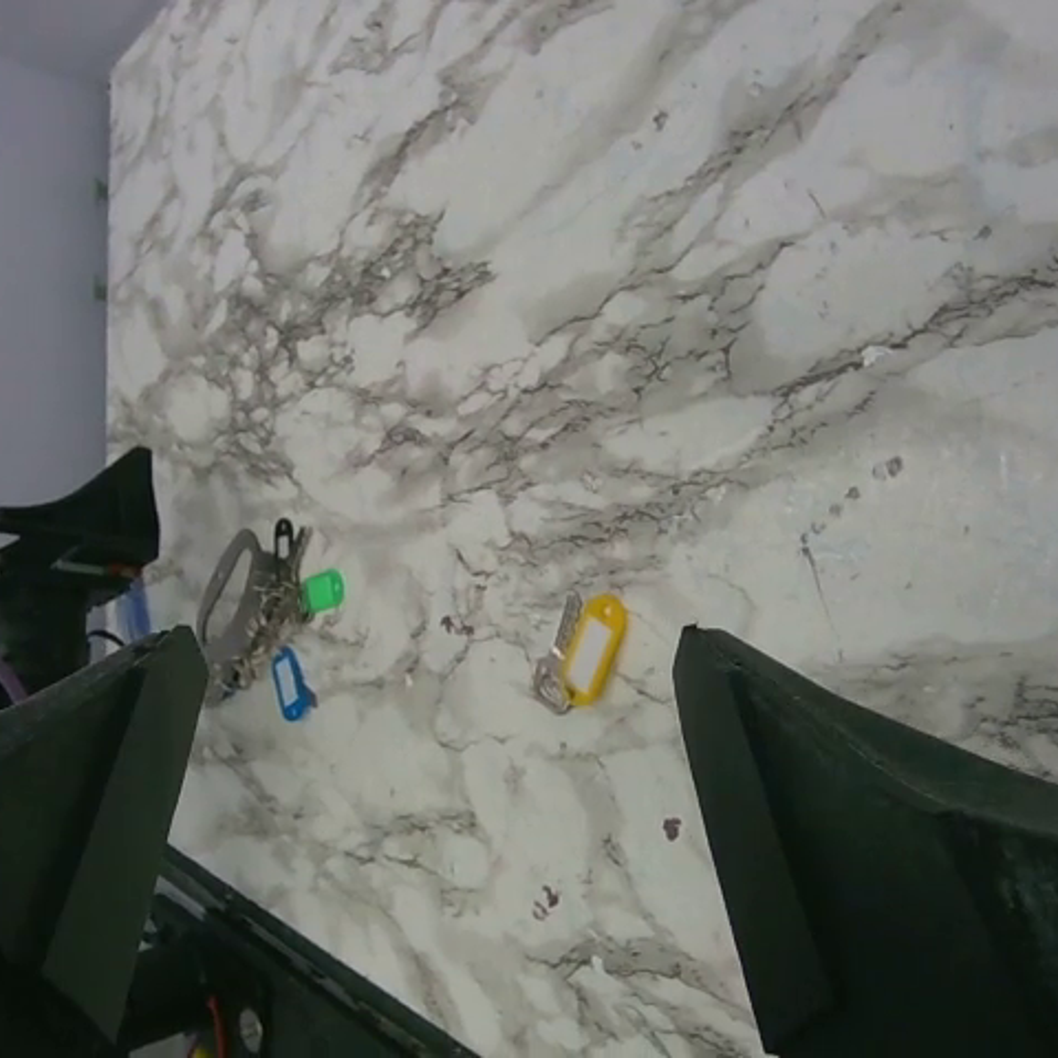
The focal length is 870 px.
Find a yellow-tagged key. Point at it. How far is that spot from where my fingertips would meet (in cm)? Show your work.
Where the fingertips would meet: at (433, 648), depth ≈ 14.9 cm
Yellow-tagged key: at (589, 651), depth ≈ 36.0 cm
Forward = object depth - fingertip depth = 36.0 - 14.9 = 21.1 cm
Right of the fingertips ≈ 5.7 cm
Down from the fingertips ≈ 2.9 cm
Straight-line distance = sqrt(forward^2 + right^2 + down^2) = sqrt(21.1^2 + 5.7^2 + 2.9^2) = 22.0 cm
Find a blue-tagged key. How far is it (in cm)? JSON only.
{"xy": [296, 699], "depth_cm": 54.1}
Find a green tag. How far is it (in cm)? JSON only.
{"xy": [325, 585], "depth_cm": 52.2}
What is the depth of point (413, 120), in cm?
46.0
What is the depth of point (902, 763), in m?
0.082
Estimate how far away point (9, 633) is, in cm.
53.5
